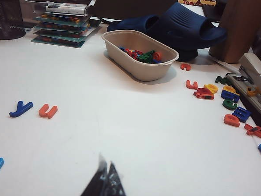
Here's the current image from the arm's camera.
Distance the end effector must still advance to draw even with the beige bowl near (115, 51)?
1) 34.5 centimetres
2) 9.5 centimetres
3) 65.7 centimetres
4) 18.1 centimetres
1

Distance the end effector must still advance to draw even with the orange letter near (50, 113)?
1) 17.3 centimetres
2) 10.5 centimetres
1

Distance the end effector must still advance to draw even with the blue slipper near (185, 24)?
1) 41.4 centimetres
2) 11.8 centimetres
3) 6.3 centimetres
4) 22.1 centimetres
1

